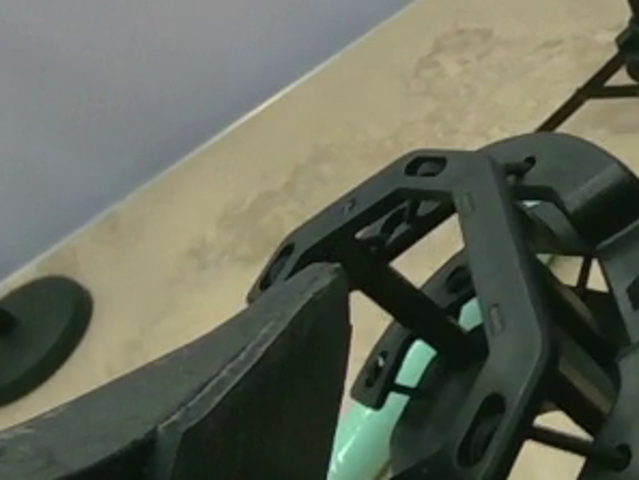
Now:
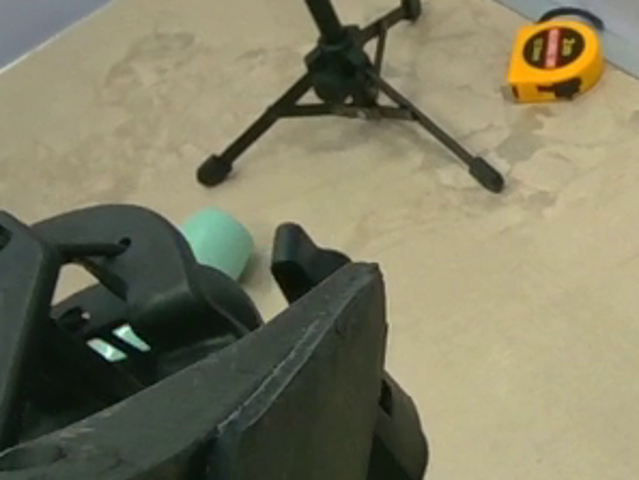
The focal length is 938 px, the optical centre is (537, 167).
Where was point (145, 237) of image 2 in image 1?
moved
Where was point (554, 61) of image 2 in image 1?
out of view
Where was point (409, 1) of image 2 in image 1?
out of view
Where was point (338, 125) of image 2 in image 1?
out of view
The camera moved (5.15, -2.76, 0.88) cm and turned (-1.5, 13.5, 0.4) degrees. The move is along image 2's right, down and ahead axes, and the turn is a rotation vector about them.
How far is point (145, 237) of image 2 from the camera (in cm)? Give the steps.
Match in image 1: it moved, so can't triangulate
Depth by eye ≈ 17.6 cm
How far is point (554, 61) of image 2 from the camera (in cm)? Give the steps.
Match in image 1: out of view, so can't triangulate
Depth by eye ≈ 58.5 cm
